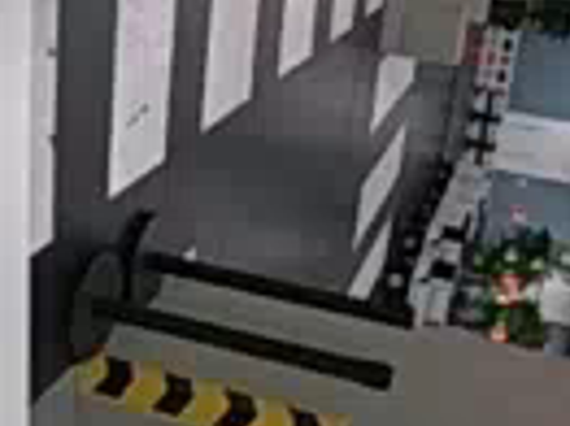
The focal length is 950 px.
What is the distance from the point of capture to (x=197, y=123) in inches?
131.31

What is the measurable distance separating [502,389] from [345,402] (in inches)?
20.42

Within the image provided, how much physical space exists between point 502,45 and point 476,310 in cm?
510.8

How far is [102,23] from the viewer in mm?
2439

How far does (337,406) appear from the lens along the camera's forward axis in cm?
280.8

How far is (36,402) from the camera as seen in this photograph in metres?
2.540

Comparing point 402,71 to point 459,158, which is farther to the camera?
point 459,158

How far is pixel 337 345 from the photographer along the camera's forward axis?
127.08 inches

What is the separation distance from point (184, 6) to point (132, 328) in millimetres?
1029

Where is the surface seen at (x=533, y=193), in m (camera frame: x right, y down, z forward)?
(3.758, -0.315, 14.767)

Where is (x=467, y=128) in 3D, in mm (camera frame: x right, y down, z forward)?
(2768, -1315, 14680)

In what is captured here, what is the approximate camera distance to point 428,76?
9758 millimetres

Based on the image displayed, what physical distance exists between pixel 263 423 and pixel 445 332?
35.53 inches

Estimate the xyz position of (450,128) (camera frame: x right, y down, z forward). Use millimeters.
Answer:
(2291, -1204, 13430)

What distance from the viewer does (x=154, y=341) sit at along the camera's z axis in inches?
113.09

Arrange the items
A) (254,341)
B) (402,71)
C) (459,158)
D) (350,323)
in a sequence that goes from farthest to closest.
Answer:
(459,158), (402,71), (350,323), (254,341)

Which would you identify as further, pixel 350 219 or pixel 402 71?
pixel 402 71

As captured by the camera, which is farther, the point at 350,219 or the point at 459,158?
the point at 459,158

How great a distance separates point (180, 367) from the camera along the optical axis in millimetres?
2820

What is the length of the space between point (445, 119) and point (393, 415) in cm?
1009.9

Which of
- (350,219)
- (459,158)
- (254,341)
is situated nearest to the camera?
(254,341)

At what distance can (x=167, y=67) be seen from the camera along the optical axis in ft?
9.674

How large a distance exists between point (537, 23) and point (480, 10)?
253.25 inches
